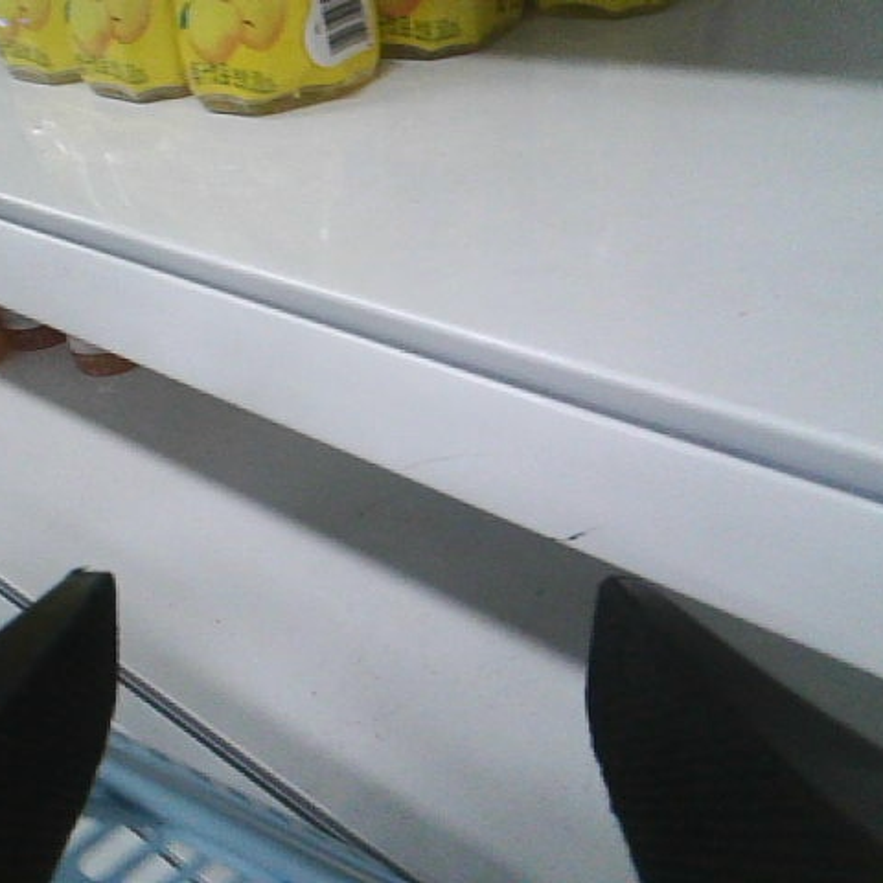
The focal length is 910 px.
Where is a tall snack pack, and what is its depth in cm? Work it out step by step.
Location: (260, 56)
Opposite edges: (183, 57), (378, 57)
Apparent size = 378 − 183 = 195 px
True size ≈ 7.1 cm
Depth = focal length × true size / apparent size = 910 × 7.1 / 195 = 33.1 cm
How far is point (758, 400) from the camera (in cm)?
17.3
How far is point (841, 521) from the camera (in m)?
0.152
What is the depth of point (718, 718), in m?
0.085
